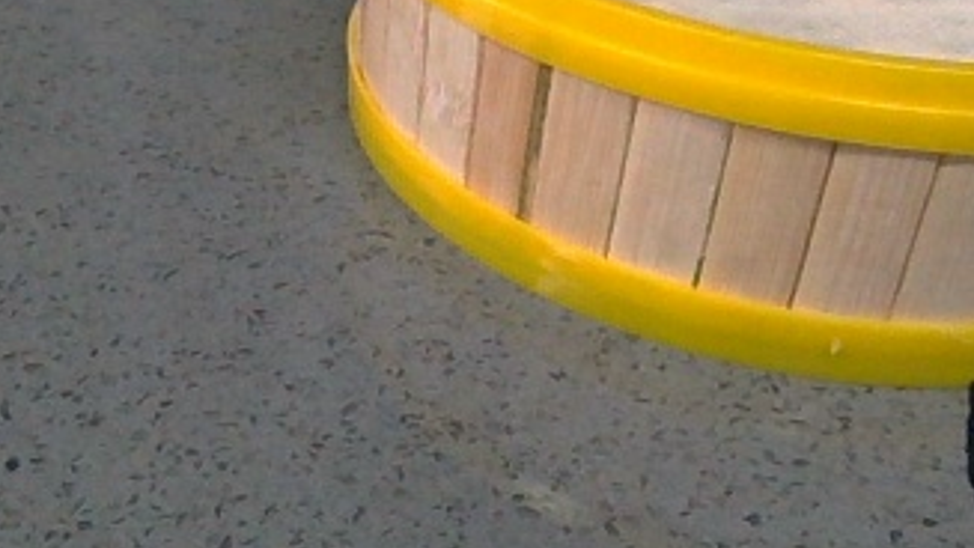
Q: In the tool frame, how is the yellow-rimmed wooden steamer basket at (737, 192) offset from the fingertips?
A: 6.0 centimeters to the right, 4.2 centimeters down, 10.6 centimeters forward
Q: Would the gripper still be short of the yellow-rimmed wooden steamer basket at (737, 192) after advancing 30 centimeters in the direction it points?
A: No
